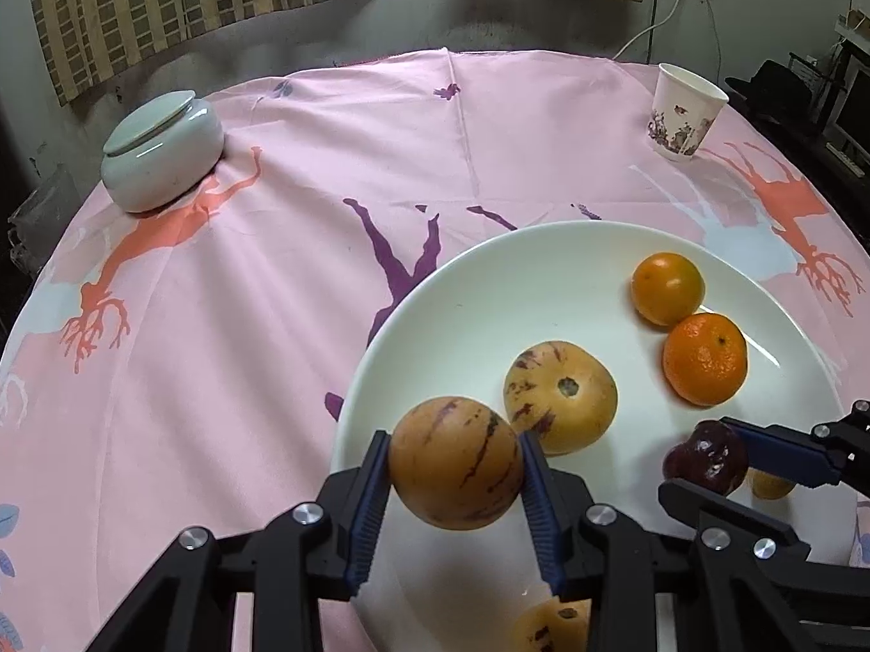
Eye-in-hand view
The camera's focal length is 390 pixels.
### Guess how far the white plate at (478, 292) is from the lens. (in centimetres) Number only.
18.2

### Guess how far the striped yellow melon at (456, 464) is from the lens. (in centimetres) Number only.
9.7

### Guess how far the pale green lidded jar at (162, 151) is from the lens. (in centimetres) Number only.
24.6

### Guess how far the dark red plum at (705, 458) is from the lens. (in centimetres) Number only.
11.4

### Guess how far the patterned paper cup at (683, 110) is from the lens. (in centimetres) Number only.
26.0

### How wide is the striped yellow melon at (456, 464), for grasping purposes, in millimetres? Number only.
37

